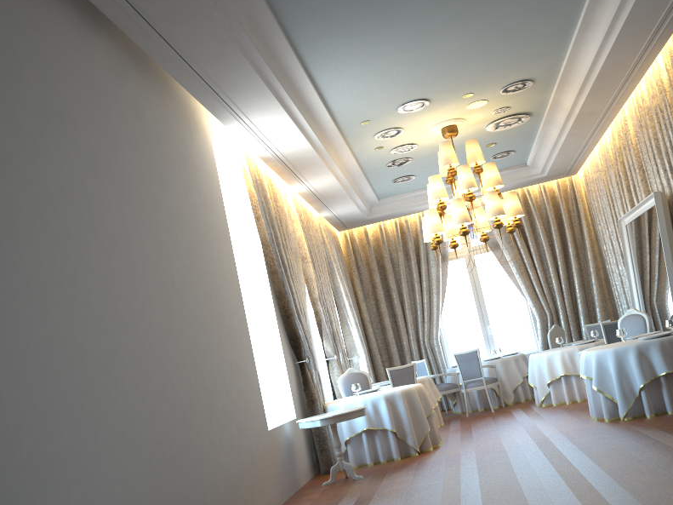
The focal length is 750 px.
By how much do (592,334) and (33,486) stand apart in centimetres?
1019

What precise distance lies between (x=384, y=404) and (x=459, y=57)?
4244mm

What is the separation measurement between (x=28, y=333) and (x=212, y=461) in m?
2.58

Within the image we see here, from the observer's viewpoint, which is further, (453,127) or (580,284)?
(580,284)

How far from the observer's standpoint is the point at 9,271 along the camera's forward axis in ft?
12.7

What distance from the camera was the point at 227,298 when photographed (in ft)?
24.8

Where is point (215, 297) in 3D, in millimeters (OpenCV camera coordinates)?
(-1154, 431, 7180)

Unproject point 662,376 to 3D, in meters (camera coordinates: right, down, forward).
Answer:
(3.65, 1.39, 8.47)

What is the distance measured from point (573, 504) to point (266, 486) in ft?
10.6

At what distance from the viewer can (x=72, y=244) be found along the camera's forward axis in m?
4.60

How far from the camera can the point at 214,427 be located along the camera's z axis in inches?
248

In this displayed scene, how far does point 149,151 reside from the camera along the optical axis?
20.8 ft

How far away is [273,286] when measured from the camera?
31.6ft

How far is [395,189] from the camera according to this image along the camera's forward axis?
14.3 meters

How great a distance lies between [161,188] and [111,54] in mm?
1145

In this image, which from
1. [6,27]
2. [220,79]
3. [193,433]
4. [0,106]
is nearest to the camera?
[0,106]

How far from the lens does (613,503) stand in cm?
497

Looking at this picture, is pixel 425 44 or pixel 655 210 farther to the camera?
pixel 655 210

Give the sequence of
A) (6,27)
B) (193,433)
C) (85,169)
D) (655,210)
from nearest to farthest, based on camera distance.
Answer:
(6,27)
(85,169)
(193,433)
(655,210)

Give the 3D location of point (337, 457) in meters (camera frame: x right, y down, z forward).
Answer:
(0.01, 2.60, 9.48)

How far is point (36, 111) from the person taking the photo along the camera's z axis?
455 cm

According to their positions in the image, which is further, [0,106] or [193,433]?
[193,433]

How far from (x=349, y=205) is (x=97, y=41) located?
8110 mm
